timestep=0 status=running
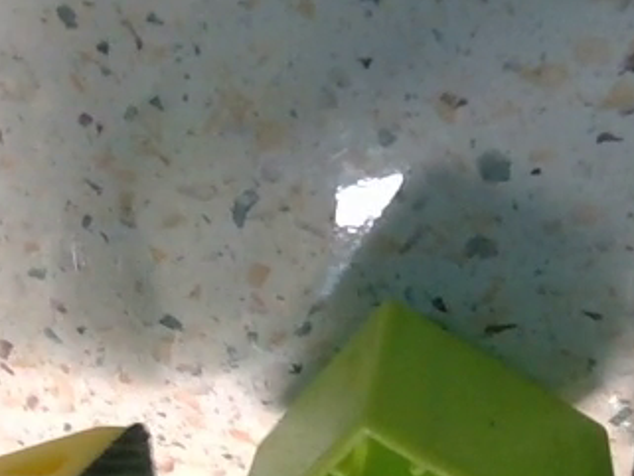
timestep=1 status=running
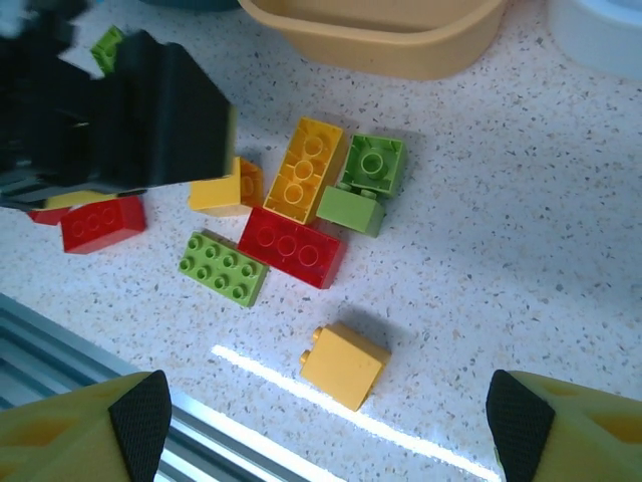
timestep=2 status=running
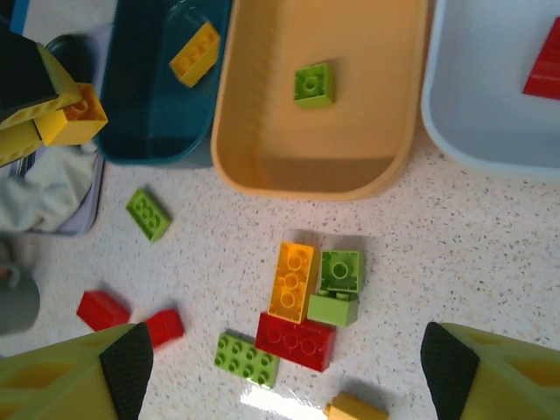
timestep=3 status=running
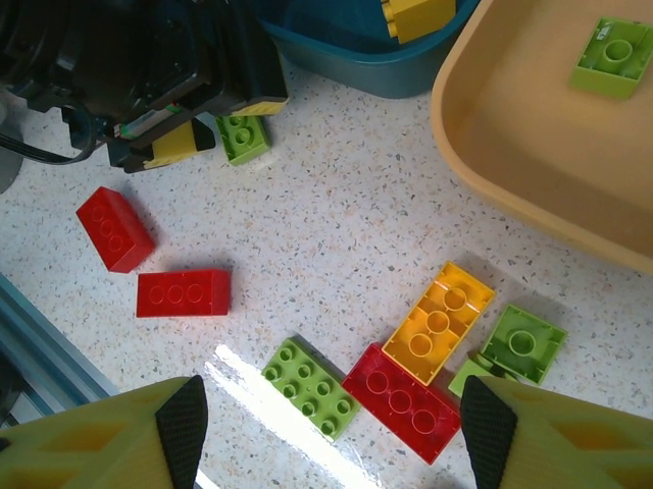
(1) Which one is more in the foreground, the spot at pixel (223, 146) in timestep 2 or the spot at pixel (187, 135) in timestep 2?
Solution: spot at pixel (223, 146) in timestep 2
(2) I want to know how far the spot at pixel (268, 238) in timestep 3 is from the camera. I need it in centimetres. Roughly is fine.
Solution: 29
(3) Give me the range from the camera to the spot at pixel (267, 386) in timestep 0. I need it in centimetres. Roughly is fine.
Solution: 10
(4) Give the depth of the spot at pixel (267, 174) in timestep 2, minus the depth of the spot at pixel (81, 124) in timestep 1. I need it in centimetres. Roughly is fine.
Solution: 19
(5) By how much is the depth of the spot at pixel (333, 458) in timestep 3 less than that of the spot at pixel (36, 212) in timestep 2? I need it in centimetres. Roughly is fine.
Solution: 20
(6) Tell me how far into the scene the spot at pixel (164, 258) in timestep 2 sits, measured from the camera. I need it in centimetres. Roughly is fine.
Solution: 39
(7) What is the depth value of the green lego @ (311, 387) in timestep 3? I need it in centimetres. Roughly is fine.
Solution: 25
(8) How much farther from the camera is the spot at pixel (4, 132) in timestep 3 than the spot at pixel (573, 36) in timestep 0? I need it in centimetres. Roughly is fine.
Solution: 30
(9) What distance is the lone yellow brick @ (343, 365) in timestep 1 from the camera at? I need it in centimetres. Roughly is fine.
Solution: 22
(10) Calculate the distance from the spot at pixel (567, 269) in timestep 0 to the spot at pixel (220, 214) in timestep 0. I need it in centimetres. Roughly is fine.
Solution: 4
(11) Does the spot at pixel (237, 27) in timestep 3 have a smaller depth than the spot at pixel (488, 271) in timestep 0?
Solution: No
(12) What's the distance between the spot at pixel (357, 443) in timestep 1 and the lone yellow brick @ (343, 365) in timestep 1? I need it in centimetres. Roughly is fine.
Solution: 6
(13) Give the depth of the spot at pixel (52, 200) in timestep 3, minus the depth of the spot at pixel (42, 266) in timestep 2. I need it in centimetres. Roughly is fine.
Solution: -13
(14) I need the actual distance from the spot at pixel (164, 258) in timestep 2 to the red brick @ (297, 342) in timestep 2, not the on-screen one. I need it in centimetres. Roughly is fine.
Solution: 19
